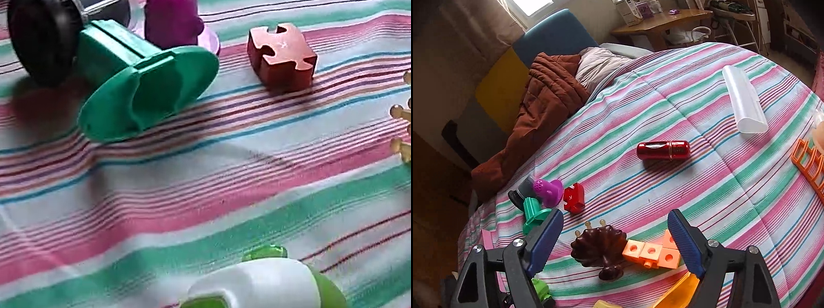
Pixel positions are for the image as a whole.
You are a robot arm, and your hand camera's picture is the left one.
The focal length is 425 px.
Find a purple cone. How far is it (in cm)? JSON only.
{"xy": [170, 11], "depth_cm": 20.5}
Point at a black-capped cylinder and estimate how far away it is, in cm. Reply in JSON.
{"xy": [66, 17], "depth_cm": 18.0}
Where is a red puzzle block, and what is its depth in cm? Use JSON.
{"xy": [281, 54], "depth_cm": 21.9}
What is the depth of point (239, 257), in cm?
16.5
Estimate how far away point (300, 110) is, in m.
0.216
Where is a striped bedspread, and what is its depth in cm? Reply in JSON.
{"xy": [51, 204], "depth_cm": 16.8}
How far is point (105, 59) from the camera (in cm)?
18.1
